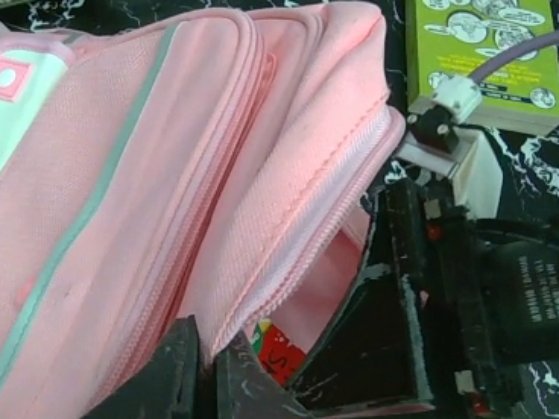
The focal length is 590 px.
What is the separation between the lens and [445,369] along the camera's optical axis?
270mm

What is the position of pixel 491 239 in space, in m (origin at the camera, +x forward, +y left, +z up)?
(0.289, -0.098, -0.014)

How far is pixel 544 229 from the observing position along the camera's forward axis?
28.2 centimetres

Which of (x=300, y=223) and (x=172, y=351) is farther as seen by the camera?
(x=300, y=223)

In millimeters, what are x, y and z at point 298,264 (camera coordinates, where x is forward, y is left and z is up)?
(135, -4, -13)

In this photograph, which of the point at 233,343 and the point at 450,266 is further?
the point at 450,266

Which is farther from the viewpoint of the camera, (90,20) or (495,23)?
(495,23)

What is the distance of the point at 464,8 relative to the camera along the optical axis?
581mm

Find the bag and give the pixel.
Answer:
(29,237)

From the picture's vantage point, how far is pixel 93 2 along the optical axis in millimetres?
525

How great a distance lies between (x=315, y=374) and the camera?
28.1 centimetres

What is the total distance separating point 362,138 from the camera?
150mm

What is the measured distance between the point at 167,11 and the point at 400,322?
388 millimetres

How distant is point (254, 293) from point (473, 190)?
0.226m

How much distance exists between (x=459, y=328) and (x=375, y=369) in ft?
0.134

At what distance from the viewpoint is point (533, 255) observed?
274 millimetres

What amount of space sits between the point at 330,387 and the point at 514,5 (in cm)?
46.3

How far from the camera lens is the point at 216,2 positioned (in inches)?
21.93
